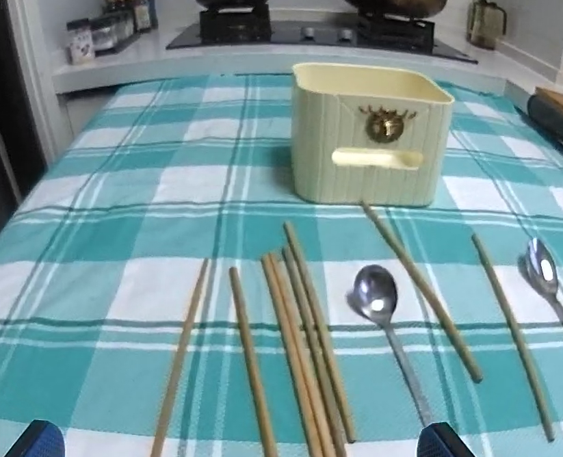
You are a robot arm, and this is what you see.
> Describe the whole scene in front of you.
A table covered with a teal and white checked cloth has several wooden chopsticks and two metal spoons laid out on it. A cream container with a gold deer-head decoration stands behind them. In the background there is a pale kitchen counter with a stove and some jars.
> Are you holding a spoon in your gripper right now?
No, it's empty.
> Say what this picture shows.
It shows chopsticks, spoons and a cream container on a teal and white checked tablecloth, with a stove in the background.
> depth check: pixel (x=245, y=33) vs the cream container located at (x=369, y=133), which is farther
pixel (x=245, y=33)
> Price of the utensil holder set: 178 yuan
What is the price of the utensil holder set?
178 yuan
